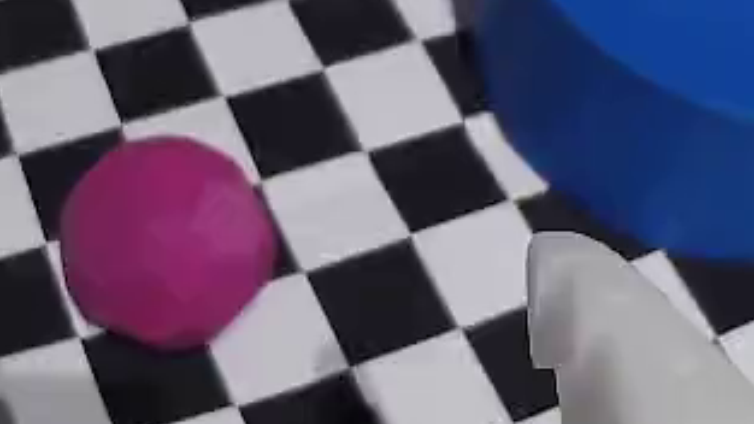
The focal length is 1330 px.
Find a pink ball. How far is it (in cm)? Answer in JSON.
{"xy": [167, 237], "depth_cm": 19.2}
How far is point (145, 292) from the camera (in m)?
0.191
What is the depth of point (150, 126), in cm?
24.0
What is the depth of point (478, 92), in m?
0.253
